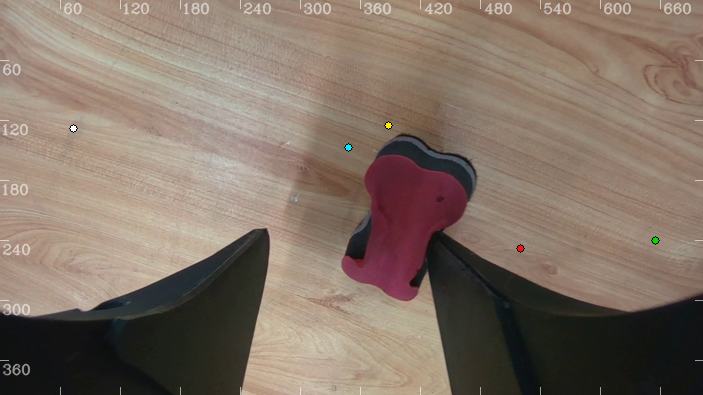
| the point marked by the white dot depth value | 6.4 in |
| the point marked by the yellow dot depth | 6.2 in |
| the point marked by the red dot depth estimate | 6.9 in |
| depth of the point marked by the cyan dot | 6.4 in |
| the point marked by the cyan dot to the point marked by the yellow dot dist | 0.8 in |
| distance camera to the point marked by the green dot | 6.8 in |
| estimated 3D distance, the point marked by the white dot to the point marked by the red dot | 8.7 in |
